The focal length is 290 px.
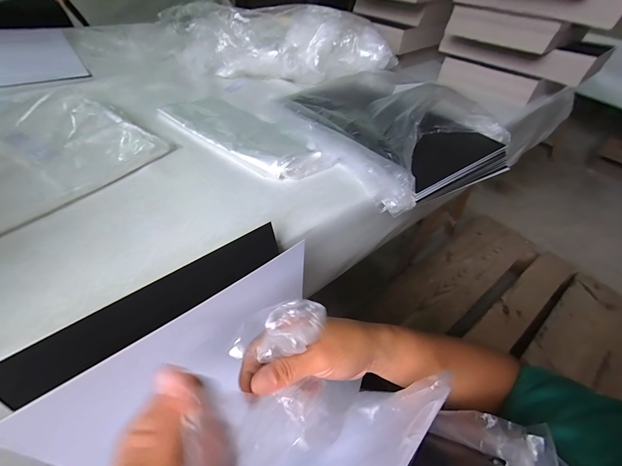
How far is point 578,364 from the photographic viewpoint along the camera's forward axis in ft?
3.143

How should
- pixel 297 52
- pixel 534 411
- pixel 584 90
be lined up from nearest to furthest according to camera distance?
1. pixel 534 411
2. pixel 297 52
3. pixel 584 90

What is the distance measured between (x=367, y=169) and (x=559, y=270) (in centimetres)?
133.5

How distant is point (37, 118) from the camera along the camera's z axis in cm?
45.7

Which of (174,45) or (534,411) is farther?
(174,45)

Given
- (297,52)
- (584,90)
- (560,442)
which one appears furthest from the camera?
(584,90)

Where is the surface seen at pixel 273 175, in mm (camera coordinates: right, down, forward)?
(-57, -88, 446)

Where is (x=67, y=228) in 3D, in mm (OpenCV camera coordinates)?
(-288, -5, 342)

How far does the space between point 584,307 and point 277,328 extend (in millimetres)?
1406

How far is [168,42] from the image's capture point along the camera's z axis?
2.613 ft

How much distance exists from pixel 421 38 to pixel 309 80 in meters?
0.444

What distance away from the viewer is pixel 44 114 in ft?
1.541

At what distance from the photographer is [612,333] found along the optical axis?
42.59 inches

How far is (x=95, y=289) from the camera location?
0.960 ft

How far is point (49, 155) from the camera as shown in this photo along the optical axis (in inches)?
16.06

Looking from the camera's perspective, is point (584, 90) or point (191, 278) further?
point (584, 90)

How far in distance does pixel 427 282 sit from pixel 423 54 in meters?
0.789

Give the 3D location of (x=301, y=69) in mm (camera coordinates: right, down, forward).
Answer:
(-24, -417, 739)

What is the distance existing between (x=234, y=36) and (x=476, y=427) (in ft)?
2.735

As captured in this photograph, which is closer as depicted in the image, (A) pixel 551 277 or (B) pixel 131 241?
(B) pixel 131 241

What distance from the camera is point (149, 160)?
44.4cm

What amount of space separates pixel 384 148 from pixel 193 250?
316mm

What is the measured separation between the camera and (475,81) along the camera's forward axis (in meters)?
0.818
